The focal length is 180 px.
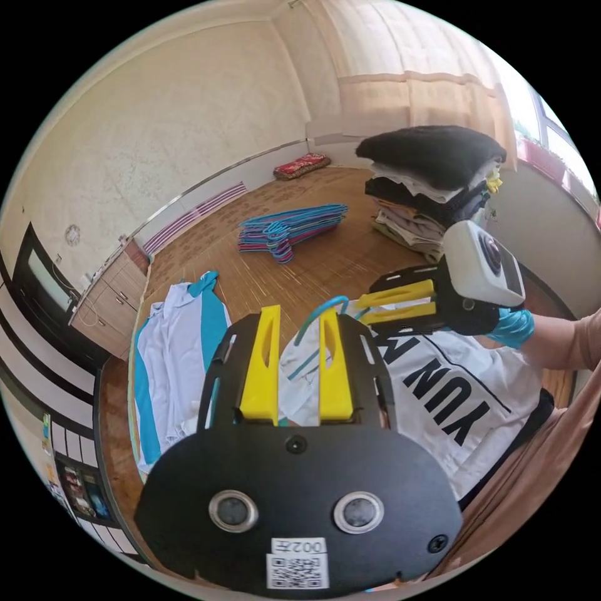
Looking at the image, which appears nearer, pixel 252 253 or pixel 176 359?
pixel 176 359

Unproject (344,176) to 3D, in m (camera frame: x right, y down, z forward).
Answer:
(0.332, -1.033, 1.182)

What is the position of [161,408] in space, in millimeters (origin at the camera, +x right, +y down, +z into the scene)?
(-427, 314, 375)

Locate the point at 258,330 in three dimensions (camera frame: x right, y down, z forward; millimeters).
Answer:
(-25, 15, 96)

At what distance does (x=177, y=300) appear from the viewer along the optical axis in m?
0.655

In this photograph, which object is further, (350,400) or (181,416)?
(181,416)

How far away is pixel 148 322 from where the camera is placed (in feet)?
2.177

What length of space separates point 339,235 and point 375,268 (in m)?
0.237

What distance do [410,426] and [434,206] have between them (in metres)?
0.483

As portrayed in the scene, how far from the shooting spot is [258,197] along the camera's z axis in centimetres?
137.9

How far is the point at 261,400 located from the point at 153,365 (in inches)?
27.62

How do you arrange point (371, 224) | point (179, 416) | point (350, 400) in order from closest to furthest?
1. point (350, 400)
2. point (179, 416)
3. point (371, 224)

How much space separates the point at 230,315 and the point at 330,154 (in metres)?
1.998

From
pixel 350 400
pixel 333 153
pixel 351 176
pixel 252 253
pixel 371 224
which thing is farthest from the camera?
pixel 333 153

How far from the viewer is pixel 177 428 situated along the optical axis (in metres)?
0.298

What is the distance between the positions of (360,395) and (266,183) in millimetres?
2176

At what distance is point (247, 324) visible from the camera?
100 mm

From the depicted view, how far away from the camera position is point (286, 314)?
18.54 inches

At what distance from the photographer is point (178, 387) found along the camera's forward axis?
40.6 cm

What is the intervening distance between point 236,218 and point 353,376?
54.89 inches

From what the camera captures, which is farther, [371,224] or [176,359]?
[371,224]

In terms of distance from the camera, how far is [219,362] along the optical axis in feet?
0.255

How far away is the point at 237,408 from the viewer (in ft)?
0.199
